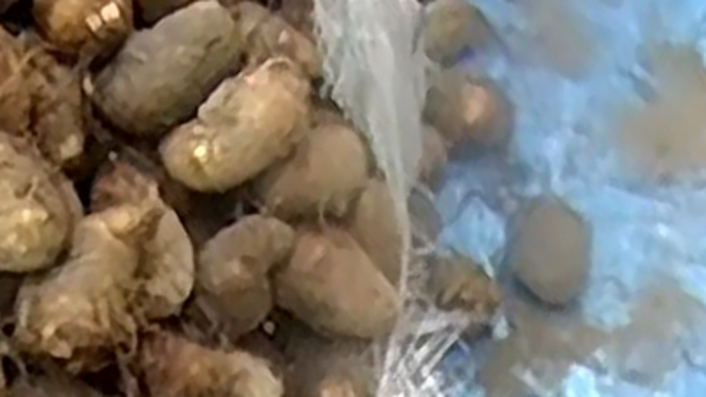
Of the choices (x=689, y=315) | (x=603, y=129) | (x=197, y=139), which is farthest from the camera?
(x=603, y=129)

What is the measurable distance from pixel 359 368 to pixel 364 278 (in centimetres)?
3.5

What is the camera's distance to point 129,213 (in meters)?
0.436

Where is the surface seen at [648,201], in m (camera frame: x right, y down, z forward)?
(0.152, 0.002, 0.688)

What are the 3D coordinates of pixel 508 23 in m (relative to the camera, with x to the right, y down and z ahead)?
(0.089, -0.100, 0.764)

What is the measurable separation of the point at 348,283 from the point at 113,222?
0.337 ft

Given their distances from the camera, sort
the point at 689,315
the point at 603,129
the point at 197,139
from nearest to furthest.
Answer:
1. the point at 197,139
2. the point at 689,315
3. the point at 603,129

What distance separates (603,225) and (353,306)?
224 millimetres

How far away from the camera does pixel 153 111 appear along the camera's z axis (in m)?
0.478

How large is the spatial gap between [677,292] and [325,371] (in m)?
0.227

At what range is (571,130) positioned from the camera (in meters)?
0.717

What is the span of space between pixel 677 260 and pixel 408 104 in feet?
0.597

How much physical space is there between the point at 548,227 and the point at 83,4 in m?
0.288

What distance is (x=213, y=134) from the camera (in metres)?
0.468

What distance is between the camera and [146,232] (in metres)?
0.438

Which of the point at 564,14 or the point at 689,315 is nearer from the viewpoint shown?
the point at 689,315

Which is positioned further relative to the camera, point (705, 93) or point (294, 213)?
point (705, 93)

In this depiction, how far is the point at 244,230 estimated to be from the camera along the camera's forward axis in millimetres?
476

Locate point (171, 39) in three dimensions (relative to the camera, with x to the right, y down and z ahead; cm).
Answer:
(-6.6, -5.8, 47.6)

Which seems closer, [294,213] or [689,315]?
[294,213]

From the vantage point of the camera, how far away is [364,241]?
515mm

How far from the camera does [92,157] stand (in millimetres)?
484

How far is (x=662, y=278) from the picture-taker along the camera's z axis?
66.0cm
